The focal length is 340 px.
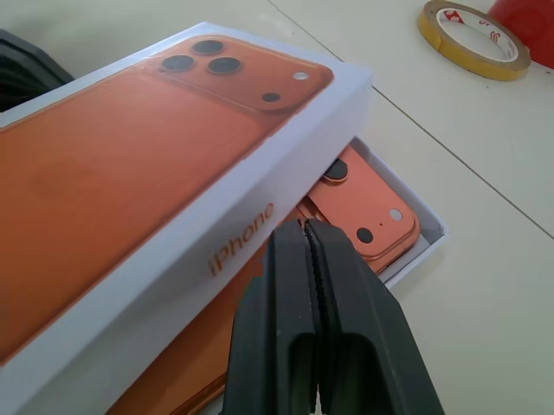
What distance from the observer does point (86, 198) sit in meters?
0.097

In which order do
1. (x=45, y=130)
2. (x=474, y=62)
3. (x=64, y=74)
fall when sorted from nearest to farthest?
1. (x=45, y=130)
2. (x=64, y=74)
3. (x=474, y=62)

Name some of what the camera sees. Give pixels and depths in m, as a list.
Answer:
- phone (363,217): 0.144 m

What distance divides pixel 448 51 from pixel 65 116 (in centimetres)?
29.4

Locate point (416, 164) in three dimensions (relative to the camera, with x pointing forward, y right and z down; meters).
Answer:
(0.199, 0.084, -0.025)

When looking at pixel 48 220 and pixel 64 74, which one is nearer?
pixel 48 220

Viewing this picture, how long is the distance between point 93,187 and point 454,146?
0.683 ft

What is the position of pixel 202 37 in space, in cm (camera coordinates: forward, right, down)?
(16.9, -3.5, -8.5)

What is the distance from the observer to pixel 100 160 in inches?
4.26

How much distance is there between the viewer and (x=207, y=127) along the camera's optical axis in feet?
0.389

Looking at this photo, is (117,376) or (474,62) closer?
(117,376)

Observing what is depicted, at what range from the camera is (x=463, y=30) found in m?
0.317

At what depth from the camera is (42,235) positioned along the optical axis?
0.089 meters

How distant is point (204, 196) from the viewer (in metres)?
0.096

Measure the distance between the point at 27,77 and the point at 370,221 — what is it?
0.529ft

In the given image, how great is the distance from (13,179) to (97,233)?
0.038 metres

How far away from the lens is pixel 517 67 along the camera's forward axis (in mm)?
292

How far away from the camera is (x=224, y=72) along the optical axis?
145mm
